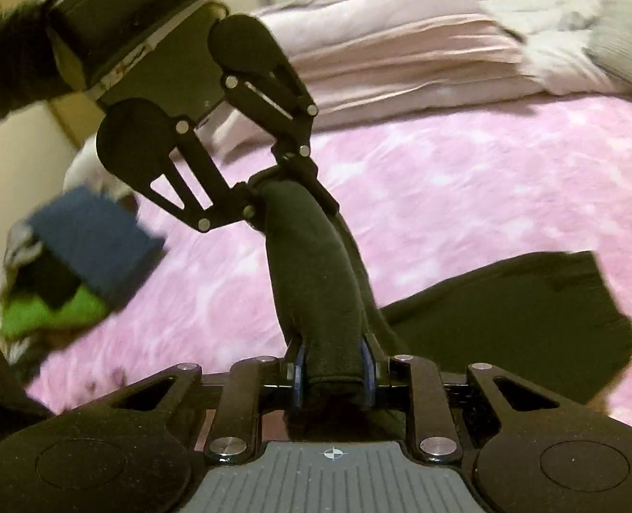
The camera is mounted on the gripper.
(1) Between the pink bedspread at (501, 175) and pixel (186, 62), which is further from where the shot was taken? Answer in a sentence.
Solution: From the camera's viewpoint, the farther of pixel (186, 62) and the pink bedspread at (501, 175) is the pink bedspread at (501, 175).
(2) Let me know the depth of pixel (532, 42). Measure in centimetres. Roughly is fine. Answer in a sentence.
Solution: The range from the camera to pixel (532, 42) is 61 cm.
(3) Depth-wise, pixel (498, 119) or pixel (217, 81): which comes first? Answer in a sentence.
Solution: When pixel (498, 119) and pixel (217, 81) are compared by distance to the camera, the closer is pixel (217, 81).
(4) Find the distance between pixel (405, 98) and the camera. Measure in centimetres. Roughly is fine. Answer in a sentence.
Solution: The estimated depth of pixel (405, 98) from the camera is 71 cm.
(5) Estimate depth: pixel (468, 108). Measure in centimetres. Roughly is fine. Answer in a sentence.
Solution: From where the picture was taken, pixel (468, 108) is about 70 cm away.
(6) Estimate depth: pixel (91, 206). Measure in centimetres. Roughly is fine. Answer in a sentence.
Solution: Pixel (91, 206) is at a depth of 68 cm.
